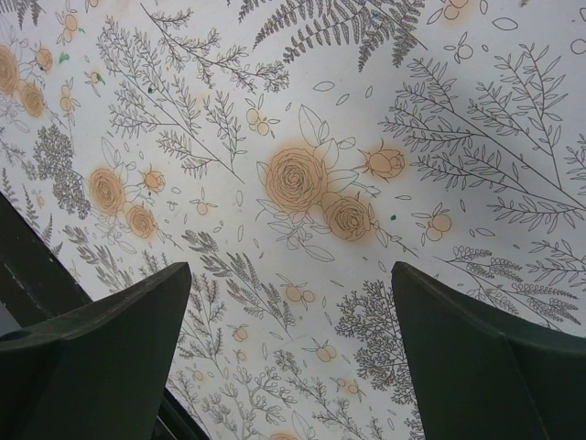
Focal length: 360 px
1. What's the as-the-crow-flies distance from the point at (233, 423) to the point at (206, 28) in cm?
~30.3 centimetres
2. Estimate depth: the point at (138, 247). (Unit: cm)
~29.7 centimetres
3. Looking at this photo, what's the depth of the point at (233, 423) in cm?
~30.4 centimetres
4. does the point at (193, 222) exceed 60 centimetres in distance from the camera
Nope
